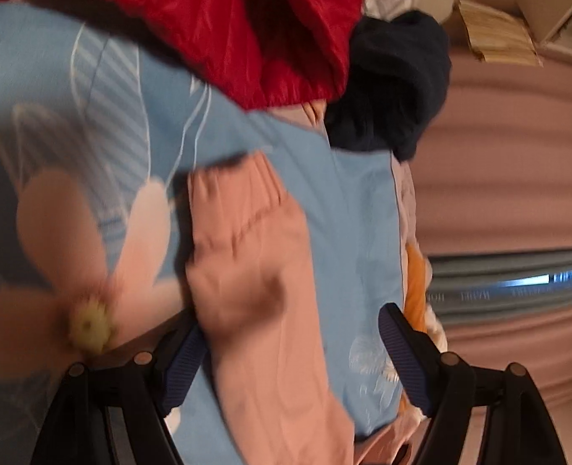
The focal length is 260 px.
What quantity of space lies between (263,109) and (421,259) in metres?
0.64

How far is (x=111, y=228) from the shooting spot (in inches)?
3.21

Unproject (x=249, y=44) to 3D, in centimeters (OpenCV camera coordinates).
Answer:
(-2.2, -10.6, 11.7)

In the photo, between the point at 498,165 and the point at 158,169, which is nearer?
the point at 158,169

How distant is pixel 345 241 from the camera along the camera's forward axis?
1.017ft

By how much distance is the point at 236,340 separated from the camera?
0.12 meters

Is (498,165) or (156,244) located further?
(498,165)

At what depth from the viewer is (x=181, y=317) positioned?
0.11m

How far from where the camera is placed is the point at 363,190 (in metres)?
0.35

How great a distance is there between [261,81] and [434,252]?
118.7 cm

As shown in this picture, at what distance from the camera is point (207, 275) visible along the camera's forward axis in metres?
0.11

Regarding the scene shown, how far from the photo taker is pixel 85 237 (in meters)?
0.07

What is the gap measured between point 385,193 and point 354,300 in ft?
0.55

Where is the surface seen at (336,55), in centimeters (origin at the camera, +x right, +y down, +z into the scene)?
(2.8, -10.3, 12.3)

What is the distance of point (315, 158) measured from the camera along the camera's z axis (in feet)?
0.79

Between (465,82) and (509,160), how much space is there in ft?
1.33

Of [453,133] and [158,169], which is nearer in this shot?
[158,169]

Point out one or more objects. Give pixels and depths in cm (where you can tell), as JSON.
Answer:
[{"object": "red garment", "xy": [232, 19]}, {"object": "dark navy garment", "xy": [392, 86], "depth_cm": 23.6}, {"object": "blue floral bedspread", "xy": [341, 200], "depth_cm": 29.5}]
